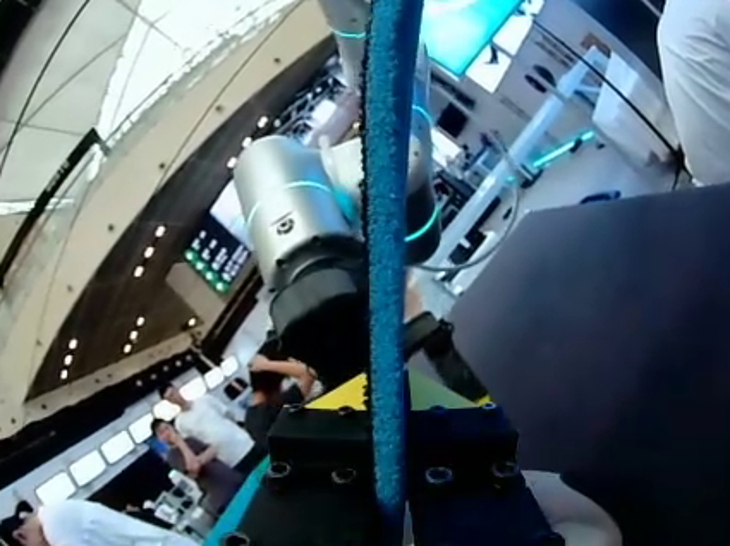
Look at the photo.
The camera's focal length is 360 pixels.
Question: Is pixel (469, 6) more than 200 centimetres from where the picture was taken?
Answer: No.

